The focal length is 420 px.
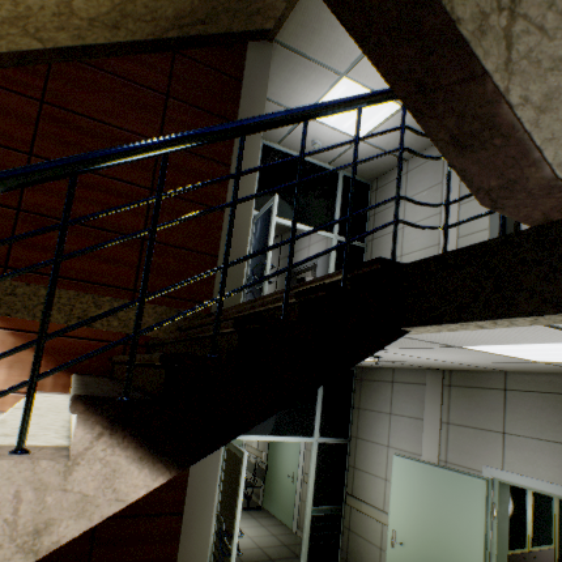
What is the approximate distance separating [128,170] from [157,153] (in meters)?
2.82

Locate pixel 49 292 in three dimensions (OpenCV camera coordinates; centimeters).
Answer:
(-72, 4, 135)

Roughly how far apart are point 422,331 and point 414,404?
14.6 ft

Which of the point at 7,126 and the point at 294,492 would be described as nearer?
the point at 7,126

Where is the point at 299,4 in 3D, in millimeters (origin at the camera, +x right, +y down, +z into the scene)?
(214, -2849, 4635)

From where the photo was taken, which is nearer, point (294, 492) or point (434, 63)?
point (434, 63)

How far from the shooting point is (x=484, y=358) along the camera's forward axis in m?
3.50

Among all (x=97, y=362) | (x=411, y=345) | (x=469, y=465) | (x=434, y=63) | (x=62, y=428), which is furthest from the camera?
(x=469, y=465)

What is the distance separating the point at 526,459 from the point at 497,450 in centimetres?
35

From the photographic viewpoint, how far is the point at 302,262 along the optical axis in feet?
5.80

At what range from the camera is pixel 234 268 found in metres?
4.40

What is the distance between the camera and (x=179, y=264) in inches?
165

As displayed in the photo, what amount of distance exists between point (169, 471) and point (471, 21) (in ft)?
4.77

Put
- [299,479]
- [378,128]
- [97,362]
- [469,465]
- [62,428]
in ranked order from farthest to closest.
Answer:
[299,479] → [378,128] → [469,465] → [97,362] → [62,428]

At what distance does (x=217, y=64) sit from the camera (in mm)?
4757

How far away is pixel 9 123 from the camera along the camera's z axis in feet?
12.4

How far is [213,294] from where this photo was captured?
4.26m

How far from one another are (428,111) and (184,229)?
134 inches

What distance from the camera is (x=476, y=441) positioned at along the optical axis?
477 centimetres

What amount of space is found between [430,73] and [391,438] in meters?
5.92

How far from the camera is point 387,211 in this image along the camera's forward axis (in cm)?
741

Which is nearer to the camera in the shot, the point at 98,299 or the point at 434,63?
the point at 434,63

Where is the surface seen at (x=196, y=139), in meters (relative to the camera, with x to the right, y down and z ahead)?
(-0.31, -0.52, 1.63)
